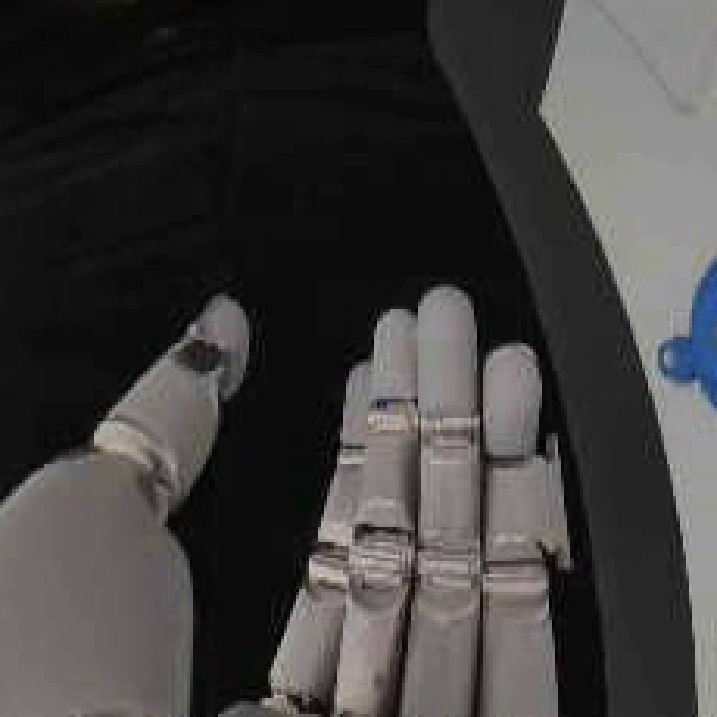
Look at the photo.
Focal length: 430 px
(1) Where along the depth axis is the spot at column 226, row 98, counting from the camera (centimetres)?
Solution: 102.9 centimetres.
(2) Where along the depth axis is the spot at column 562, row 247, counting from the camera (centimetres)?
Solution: 35.0 centimetres.
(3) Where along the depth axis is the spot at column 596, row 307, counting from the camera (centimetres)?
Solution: 30.8 centimetres.
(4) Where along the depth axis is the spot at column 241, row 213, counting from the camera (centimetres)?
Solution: 85.0 centimetres.
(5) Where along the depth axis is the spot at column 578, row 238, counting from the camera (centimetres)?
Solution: 32.6 centimetres.
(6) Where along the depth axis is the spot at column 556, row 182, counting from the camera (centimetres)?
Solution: 34.8 centimetres.
